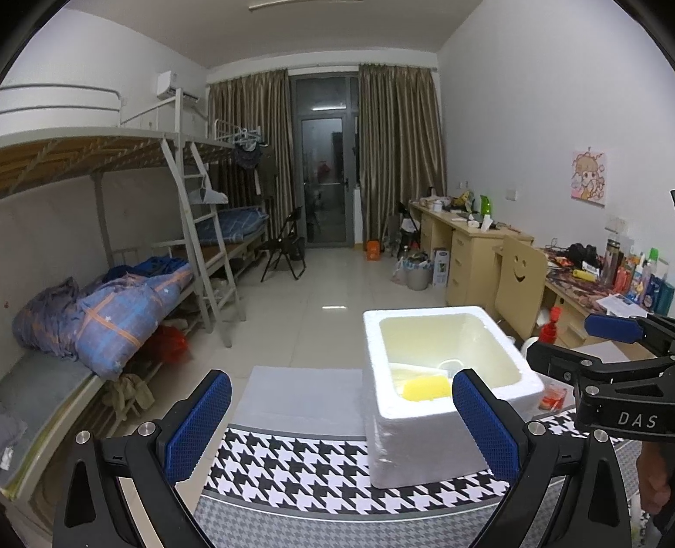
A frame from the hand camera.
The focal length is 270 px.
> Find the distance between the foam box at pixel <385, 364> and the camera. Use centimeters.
around 25.2 cm
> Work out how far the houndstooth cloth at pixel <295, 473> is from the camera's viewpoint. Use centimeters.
around 27.3 cm
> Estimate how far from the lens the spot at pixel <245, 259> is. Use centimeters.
around 304.1 cm
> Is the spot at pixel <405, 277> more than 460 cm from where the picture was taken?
nope
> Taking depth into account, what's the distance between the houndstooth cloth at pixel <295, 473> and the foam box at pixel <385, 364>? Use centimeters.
around 19.7 cm
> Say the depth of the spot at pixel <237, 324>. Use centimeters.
around 204.8 cm
